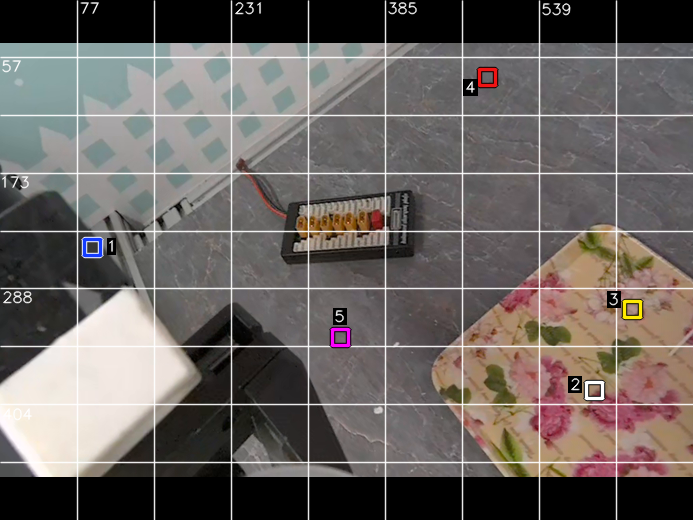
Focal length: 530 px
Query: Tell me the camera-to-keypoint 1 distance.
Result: 9.9 cm or so.
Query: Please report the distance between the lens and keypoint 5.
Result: I'd estimate 53.1 cm.
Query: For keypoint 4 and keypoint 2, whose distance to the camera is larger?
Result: It would be keypoint 4.
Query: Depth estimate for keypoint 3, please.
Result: Somewhere near 46.5 cm.
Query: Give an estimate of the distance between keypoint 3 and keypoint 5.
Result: The distance is about 25.6 cm.
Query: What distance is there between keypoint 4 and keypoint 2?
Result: roughly 36.3 cm
